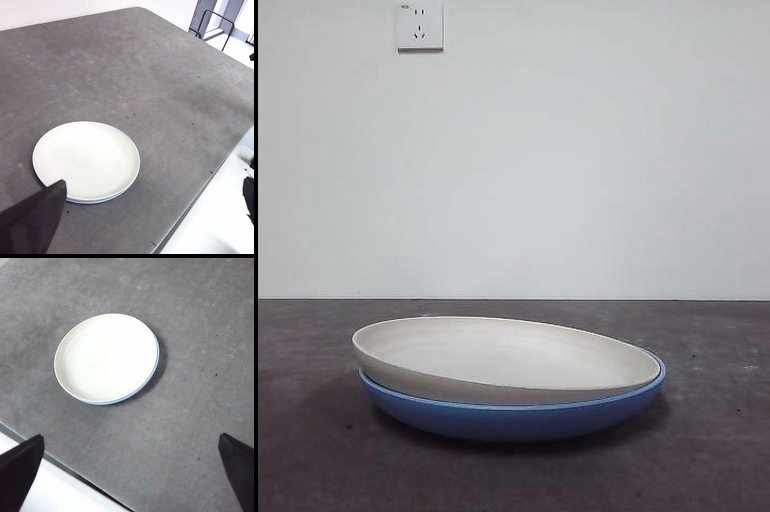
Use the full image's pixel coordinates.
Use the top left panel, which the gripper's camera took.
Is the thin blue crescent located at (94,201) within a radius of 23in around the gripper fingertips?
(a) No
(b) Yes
b
